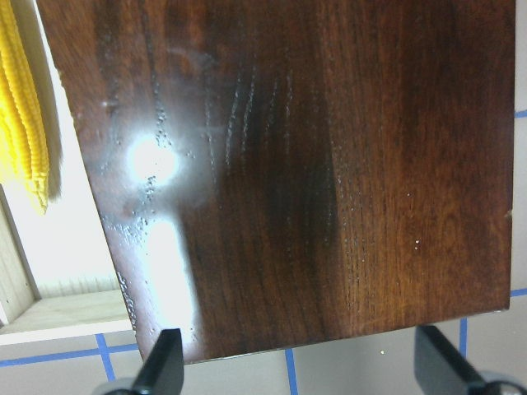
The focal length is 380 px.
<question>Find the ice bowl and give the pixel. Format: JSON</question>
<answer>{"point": null}</answer>
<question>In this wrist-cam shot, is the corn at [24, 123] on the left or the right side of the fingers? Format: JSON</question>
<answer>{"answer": "left"}</answer>
